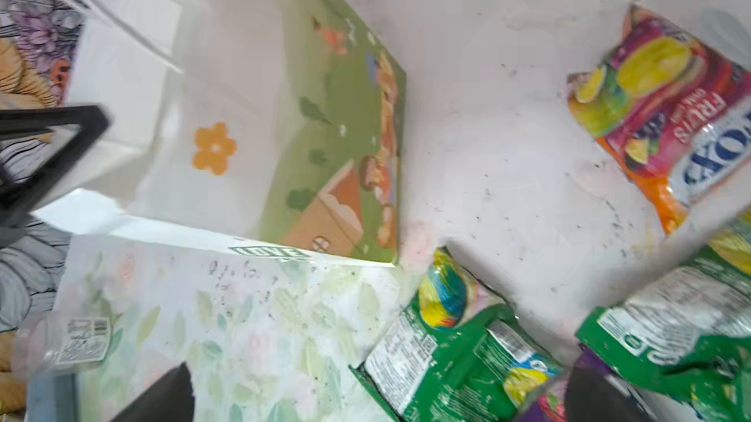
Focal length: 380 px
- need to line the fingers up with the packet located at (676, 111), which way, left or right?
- right
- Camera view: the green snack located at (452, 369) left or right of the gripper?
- right
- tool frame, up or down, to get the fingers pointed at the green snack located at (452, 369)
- down
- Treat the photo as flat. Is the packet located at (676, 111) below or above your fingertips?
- above
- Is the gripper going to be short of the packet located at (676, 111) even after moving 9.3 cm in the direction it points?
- yes
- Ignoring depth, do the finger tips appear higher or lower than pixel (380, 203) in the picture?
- lower
